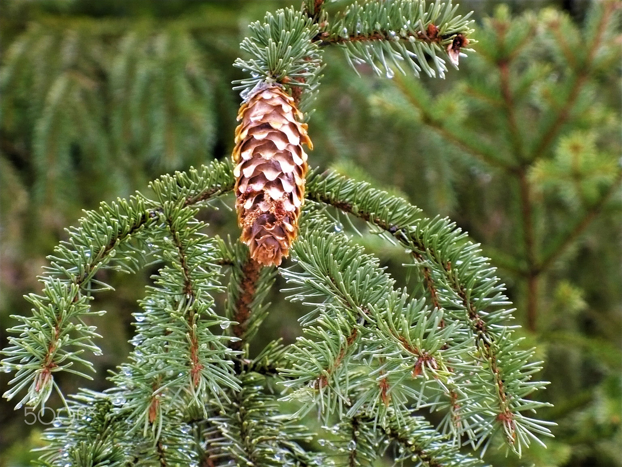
Query: What is the depth value of the surface at (42, 195) (cm)? Round it. Tell me briefly.
Result: 83 cm from the camera.
Query: From the camera, how far is the conifer branch at (449, 276) (cm)? Round it. Tell me briefly.
Result: 41 cm or so.
Query: Depth estimate for the surface at (135, 81), please. [cm] Round it. Tell me briefly.
Result: Close to 87 cm.
Query: Quick one: depth of the vertical stem at (529, 250) (cm)? Round it. Tell me briefly.
Result: The camera is 82 cm from the vertical stem at (529, 250).
Query: Is it the surface at (28, 324) or the surface at (89, 181) that's farther from the camera? Tell me briefly.
Result: The more distant is the surface at (89, 181).
